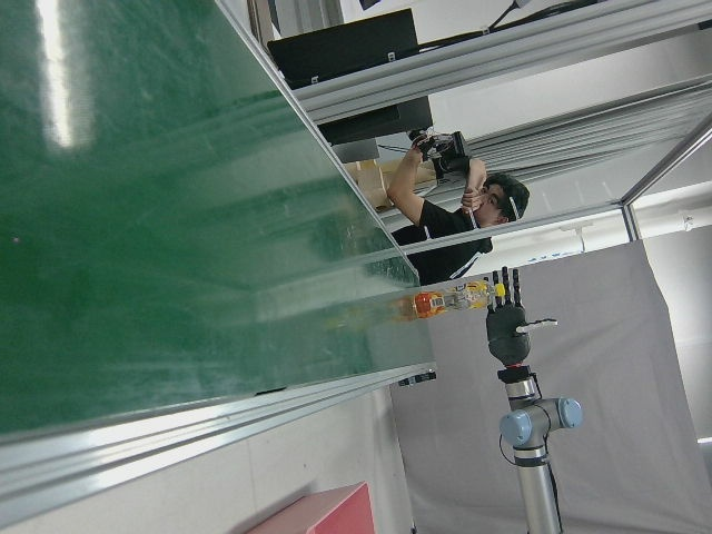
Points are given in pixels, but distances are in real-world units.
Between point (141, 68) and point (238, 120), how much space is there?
10.1 centimetres

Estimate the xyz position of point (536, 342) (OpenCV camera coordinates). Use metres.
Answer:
(0.593, 0.249, 1.698)

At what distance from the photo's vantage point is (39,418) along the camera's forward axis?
135 mm

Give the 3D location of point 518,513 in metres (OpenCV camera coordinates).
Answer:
(0.510, 0.779, 1.619)

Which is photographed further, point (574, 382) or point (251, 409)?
point (574, 382)

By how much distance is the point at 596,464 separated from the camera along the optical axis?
1594 mm

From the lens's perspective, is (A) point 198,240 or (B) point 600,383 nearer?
(A) point 198,240

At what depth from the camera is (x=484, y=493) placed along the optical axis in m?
1.649

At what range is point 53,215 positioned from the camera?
15.0 centimetres

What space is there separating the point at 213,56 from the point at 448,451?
1.625 metres

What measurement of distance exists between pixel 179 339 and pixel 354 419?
1084 mm

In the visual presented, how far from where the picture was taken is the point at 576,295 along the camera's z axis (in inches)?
66.13

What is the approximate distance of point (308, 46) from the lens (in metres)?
1.193

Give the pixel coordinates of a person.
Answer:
[455, 224]

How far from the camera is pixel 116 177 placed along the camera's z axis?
0.588ft

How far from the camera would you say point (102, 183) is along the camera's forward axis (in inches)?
6.78

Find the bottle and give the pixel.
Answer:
(446, 300)

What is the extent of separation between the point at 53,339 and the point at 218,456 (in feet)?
1.676

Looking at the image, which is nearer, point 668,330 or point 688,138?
point 688,138
